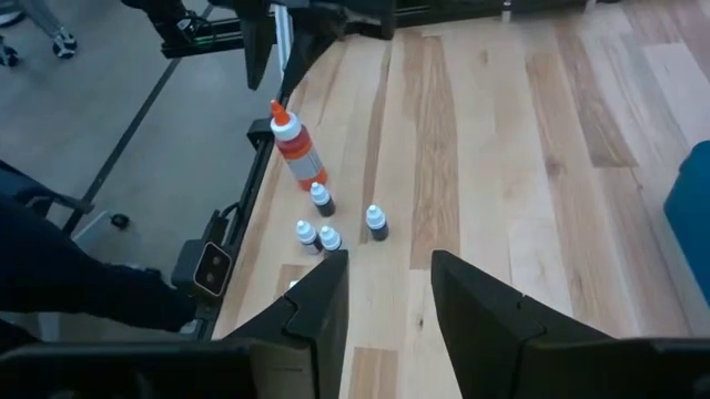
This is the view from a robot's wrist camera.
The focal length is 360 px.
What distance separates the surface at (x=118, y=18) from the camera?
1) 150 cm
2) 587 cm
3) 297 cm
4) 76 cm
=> 3
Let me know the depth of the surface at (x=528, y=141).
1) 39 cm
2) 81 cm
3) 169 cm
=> 1
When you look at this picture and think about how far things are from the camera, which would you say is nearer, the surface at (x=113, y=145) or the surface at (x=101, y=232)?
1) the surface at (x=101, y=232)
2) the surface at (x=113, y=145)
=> 1
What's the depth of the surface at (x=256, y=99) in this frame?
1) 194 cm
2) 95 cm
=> 1
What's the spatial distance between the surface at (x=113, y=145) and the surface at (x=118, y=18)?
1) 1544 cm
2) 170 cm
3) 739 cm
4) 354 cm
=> 2
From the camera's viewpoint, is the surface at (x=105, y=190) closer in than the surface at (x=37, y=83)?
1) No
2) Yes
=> 2
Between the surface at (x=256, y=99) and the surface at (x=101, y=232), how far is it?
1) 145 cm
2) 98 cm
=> 2
